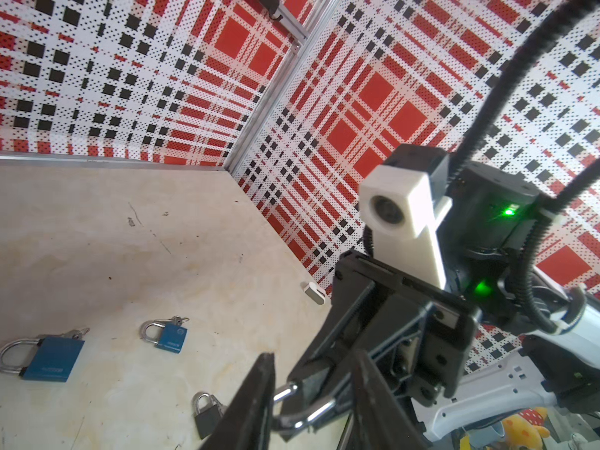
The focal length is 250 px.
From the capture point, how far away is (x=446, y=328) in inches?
6.07

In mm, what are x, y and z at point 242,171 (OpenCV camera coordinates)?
(-206, -180, 925)

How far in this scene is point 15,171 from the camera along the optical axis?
44.8 centimetres

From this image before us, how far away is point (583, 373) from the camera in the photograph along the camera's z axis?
0.305 meters

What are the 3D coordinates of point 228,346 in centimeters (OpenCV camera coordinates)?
(-12.8, 20.7, 47.0)

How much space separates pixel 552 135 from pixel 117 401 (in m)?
0.885

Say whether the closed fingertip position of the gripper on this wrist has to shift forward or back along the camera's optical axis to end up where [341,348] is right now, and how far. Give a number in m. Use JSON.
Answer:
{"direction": "forward", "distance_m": 0.052}

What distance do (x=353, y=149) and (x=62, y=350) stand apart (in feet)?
2.257

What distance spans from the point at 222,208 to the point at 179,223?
5.75 inches

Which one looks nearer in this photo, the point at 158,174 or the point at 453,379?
the point at 453,379

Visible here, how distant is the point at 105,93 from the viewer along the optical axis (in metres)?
0.530

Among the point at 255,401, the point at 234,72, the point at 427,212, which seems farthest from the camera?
the point at 234,72

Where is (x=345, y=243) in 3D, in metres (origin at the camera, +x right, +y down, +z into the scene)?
(0.142, 0.054, 0.779)

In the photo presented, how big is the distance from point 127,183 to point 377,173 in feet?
1.995

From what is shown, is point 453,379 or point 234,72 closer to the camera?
point 453,379

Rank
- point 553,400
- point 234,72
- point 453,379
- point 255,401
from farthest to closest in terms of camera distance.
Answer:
point 234,72
point 553,400
point 453,379
point 255,401

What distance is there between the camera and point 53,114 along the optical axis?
0.503 meters

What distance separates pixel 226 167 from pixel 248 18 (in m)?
0.432

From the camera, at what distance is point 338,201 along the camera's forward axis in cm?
76.8

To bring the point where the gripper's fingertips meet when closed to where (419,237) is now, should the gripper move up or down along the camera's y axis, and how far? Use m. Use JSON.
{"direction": "up", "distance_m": 0.043}

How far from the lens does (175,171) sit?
70.1 cm

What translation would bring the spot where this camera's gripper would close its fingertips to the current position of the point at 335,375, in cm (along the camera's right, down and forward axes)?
(1.4, 2.3, 3.6)

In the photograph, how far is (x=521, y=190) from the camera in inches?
6.86

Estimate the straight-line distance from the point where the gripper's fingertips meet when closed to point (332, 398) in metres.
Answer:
0.044

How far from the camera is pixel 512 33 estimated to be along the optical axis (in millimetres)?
522

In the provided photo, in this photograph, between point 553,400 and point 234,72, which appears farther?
point 234,72

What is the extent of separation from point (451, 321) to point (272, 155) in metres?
0.777
